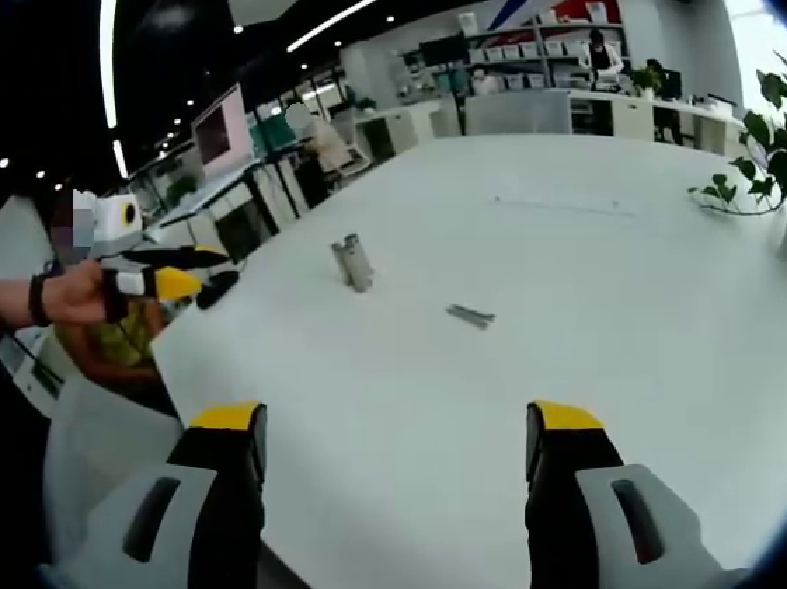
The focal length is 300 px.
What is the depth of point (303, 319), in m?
0.384
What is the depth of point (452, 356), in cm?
26.9
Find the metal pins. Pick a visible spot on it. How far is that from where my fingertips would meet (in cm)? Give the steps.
Where the fingertips would meet: at (395, 411), depth ~ 12.5 cm
Metal pins: at (354, 264), depth ~ 39.7 cm
Ahead = object depth - fingertip depth = 39.7 - 12.5 = 27.2 cm
Right of the fingertips ~ -4.8 cm
Down from the fingertips ~ -7.8 cm
Distance = sqrt(ahead**2 + right**2 + down**2) = sqrt(27.2**2 + (-4.8)**2 + (-7.8)**2) = 28.7 cm
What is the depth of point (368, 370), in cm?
28.4
